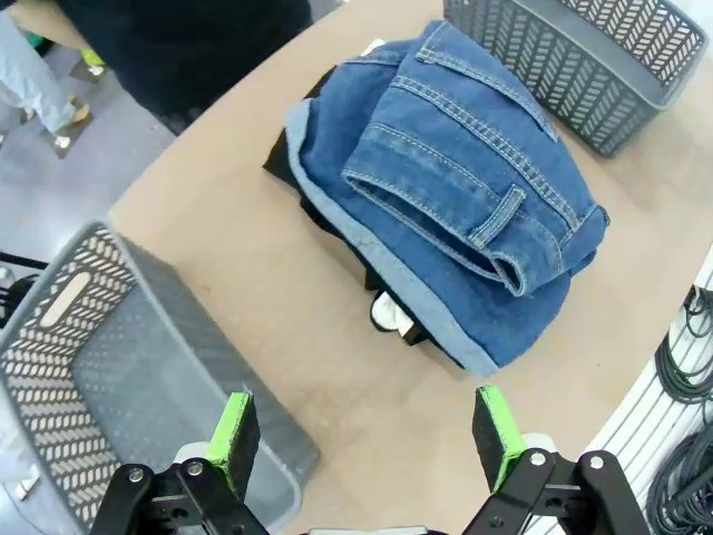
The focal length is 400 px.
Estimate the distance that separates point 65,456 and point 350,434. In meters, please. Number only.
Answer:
0.30
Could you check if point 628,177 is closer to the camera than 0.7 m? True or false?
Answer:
True
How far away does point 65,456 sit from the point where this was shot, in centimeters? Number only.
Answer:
30
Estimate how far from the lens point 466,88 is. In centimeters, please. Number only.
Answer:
28
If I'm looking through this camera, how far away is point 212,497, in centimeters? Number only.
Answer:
8
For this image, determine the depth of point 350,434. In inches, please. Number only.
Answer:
14
